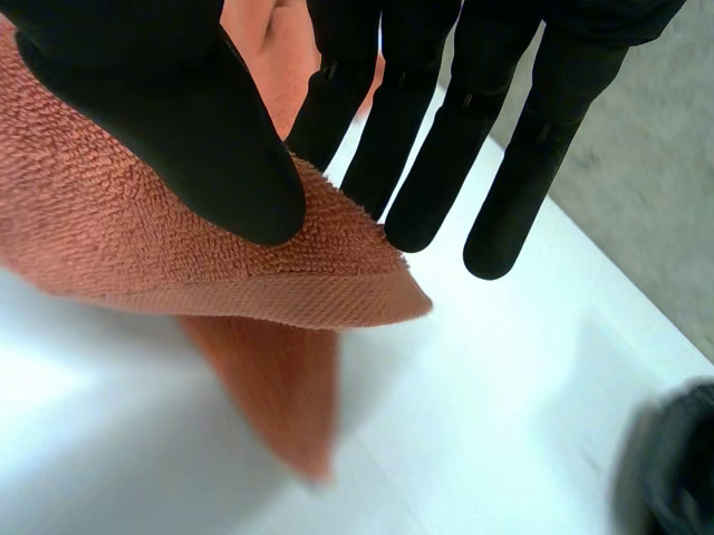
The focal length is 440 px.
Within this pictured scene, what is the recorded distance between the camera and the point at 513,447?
0.282 m

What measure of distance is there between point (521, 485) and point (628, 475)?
0.122 m

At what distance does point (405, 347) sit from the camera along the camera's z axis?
289 mm

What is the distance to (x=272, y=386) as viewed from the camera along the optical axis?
0.731 ft

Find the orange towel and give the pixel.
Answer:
(135,246)

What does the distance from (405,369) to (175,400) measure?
13.8 cm

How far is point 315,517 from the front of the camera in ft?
0.633

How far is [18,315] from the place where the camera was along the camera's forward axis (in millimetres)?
190

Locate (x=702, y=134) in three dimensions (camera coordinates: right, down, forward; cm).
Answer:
(42.5, -15.8, 53.0)

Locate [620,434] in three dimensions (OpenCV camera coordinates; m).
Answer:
(0.217, 0.138, 0.352)

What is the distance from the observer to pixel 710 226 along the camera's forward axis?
549 mm

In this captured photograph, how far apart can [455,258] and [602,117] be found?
1.228ft

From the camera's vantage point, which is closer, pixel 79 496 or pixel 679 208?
pixel 79 496

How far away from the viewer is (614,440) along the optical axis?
343 millimetres

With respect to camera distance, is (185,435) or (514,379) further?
(514,379)

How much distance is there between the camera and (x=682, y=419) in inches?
13.08

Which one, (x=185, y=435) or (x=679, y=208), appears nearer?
(x=185, y=435)

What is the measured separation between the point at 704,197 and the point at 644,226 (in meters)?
0.073
